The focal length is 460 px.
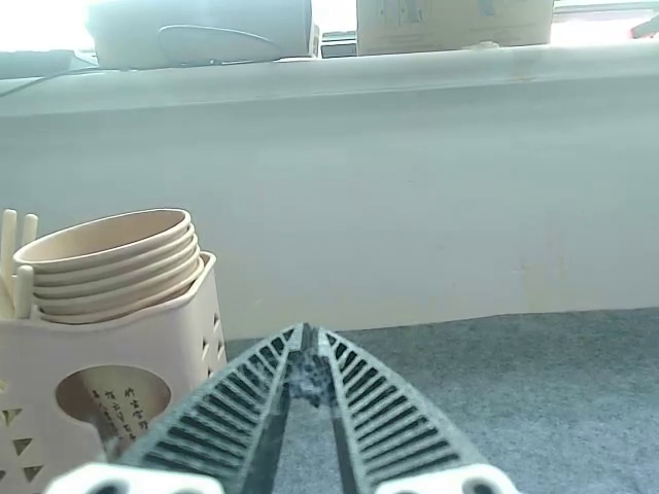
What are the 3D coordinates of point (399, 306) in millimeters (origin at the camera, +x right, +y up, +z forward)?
(62, -62, 492)

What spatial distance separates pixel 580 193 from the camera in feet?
1.515

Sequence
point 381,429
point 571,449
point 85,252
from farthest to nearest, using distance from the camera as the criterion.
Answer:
point 571,449 → point 85,252 → point 381,429

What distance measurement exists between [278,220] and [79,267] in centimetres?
28.5

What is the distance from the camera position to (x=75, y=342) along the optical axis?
0.190m

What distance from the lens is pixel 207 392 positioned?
9.9 centimetres

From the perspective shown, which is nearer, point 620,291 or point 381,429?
point 381,429

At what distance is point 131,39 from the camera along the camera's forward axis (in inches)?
15.31

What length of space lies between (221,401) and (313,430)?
27.1cm

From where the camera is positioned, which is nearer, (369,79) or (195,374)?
(195,374)

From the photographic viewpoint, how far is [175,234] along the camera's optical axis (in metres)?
0.200

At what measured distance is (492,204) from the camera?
1.518 feet

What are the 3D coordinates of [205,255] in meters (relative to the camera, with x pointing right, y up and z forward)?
(-0.068, -0.004, 0.233)

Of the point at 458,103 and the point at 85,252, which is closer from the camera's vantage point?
the point at 85,252

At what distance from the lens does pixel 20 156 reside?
17.12 inches

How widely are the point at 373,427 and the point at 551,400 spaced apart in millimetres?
325

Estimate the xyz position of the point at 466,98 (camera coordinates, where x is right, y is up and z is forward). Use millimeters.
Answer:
(116, 138, 429)

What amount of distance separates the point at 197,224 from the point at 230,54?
0.537 ft

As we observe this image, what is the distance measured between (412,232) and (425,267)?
4.1 cm

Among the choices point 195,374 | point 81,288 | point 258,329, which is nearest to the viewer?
point 81,288

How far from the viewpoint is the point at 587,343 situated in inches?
17.26

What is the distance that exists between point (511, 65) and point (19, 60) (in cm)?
41.9

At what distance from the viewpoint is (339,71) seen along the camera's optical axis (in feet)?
1.301
